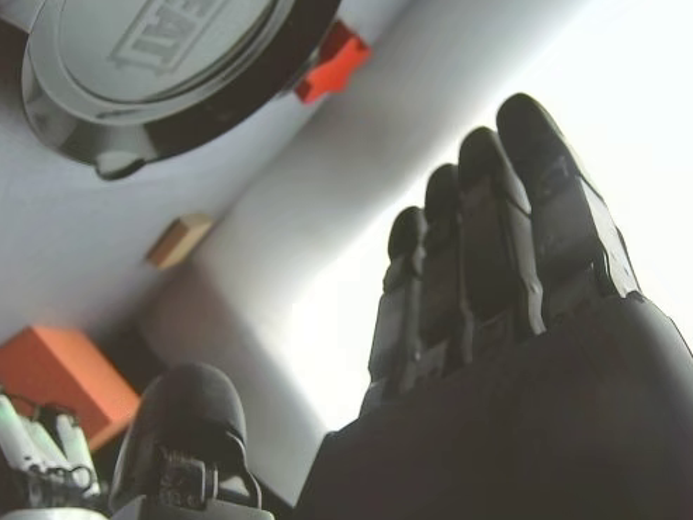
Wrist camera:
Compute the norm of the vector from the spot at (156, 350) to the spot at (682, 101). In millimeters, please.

583 millimeters

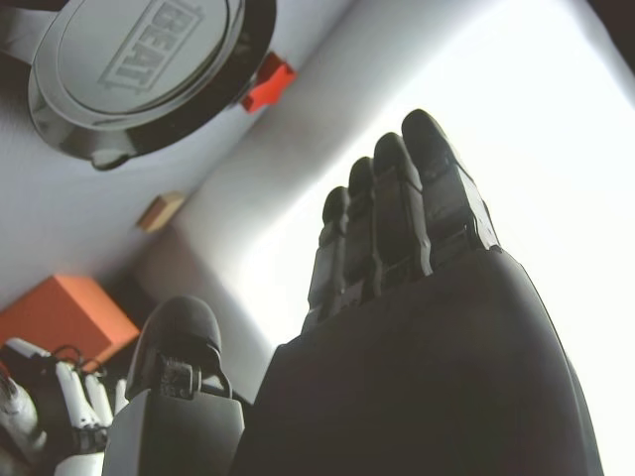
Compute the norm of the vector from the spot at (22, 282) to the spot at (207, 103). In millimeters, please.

247 millimeters

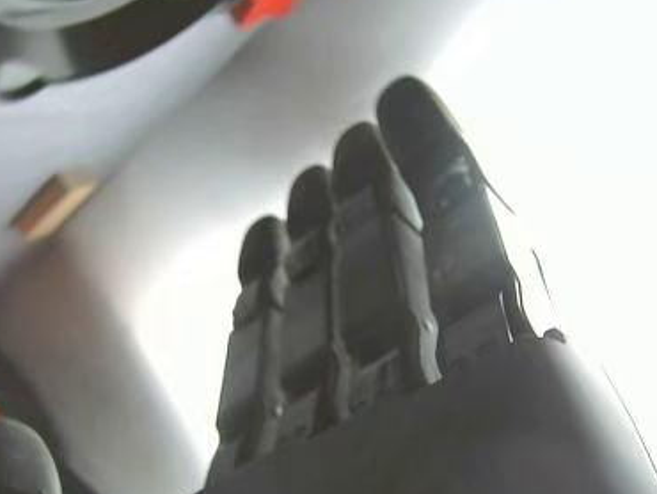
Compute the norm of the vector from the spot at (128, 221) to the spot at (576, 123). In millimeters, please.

313 millimeters

